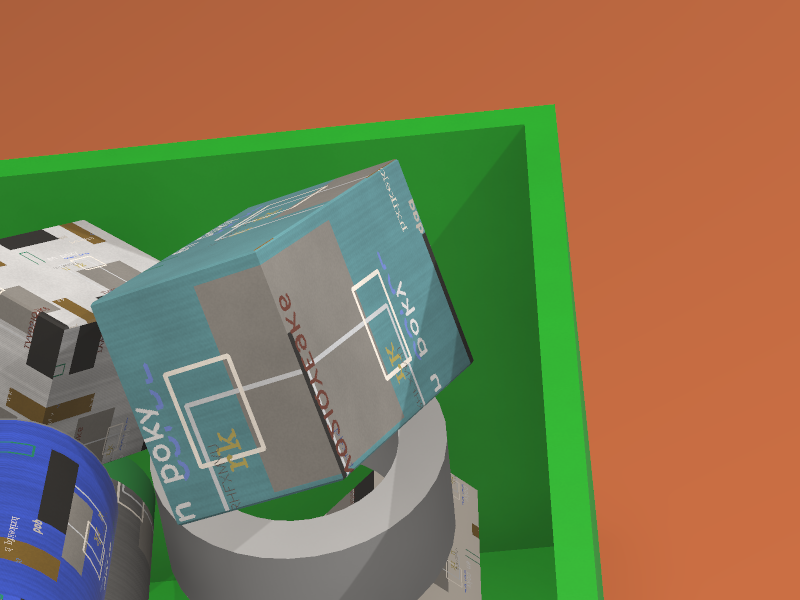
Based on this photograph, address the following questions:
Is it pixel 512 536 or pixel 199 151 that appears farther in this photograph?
pixel 512 536

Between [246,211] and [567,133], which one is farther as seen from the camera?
[567,133]

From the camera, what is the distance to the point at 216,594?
3.354 ft

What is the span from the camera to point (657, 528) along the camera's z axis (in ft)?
3.921

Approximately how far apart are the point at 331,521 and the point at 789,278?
401 millimetres

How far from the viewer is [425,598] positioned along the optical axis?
104.6 cm

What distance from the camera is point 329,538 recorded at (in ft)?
3.273

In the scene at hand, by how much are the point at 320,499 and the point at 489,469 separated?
7.4 cm

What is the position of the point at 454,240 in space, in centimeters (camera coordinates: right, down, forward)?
(2.2, -2.4, 109.4)

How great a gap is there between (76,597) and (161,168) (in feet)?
0.741

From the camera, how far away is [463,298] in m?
1.111

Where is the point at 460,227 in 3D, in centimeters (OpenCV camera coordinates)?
(2.4, -2.9, 109.0)

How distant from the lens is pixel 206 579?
1.020 metres

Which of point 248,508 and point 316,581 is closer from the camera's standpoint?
point 316,581

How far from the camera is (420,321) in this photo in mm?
1000

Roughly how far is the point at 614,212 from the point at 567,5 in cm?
21.2

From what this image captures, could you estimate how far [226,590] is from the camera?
101.6cm
